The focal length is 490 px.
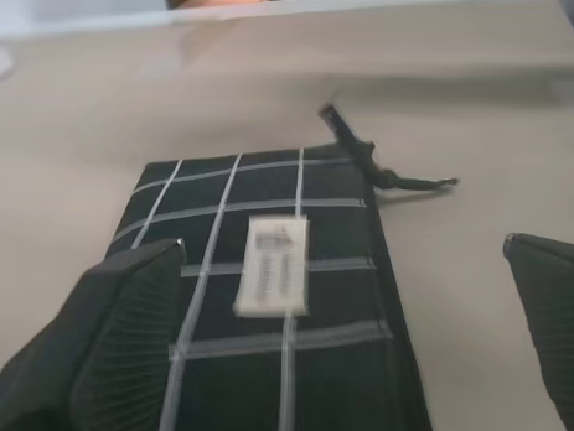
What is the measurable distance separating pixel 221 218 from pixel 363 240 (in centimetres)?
6.7

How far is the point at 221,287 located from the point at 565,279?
0.432 ft

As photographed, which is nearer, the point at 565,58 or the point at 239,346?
the point at 239,346

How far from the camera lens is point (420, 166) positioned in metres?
0.252

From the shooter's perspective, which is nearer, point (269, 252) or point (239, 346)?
point (239, 346)

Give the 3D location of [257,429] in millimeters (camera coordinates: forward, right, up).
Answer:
(137, -8, -61)

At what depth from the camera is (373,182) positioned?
0.242m

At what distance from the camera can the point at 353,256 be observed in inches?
7.70

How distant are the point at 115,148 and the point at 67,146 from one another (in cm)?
4.7

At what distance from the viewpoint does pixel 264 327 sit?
0.169 meters

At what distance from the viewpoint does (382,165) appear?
0.257 meters

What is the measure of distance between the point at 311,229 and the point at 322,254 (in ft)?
0.058

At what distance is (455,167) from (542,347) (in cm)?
17.3

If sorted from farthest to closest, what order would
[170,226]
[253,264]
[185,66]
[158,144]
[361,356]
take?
[185,66] > [158,144] > [170,226] > [253,264] > [361,356]

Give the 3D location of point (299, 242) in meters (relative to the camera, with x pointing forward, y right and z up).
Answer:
(0.205, 0.005, -0.011)

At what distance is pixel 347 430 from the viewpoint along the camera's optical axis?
136mm

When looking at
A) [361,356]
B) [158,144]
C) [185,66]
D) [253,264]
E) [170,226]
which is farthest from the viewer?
[185,66]

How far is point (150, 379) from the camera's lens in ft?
0.255

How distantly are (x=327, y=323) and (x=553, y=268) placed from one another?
9.6 cm

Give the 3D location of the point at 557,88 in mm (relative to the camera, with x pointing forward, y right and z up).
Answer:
(310, 174, 82)

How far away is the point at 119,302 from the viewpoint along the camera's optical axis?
70 mm

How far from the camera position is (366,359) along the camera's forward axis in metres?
0.155

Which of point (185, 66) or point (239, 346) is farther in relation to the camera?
point (185, 66)
